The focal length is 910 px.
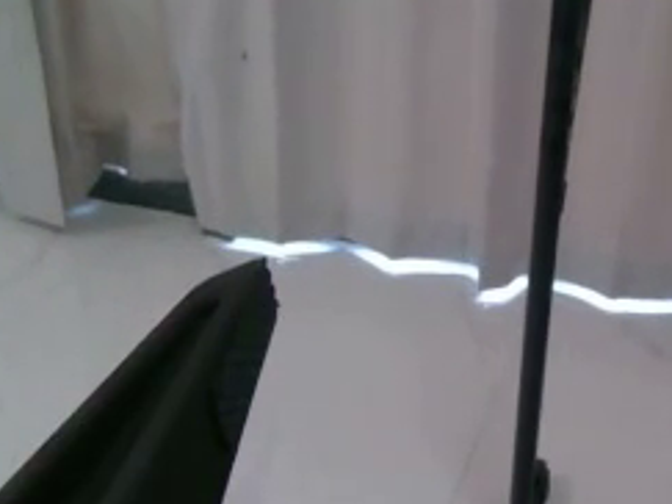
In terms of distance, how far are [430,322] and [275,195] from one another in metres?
0.365

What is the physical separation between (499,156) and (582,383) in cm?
38.4

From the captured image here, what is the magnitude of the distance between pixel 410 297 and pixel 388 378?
0.699ft

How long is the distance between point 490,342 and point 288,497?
0.431 metres

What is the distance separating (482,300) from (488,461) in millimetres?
372

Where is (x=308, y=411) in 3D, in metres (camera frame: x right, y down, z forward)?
(-0.033, 0.224, 1.291)

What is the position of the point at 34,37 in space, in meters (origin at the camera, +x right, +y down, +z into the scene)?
(-0.478, -0.350, 1.653)

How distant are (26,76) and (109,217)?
27.0 cm

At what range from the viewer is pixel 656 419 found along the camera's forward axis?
1.238 meters

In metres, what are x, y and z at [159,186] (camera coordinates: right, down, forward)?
(-0.321, -0.120, 1.847)

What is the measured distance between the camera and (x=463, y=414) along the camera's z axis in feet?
4.173

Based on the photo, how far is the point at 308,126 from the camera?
155.1 cm

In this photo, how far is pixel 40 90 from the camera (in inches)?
66.31

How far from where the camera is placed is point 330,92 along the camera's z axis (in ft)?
4.965

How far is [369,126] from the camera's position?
1505mm

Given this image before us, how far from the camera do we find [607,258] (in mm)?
1438

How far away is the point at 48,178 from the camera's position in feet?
5.720

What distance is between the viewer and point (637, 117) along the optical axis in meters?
1.332
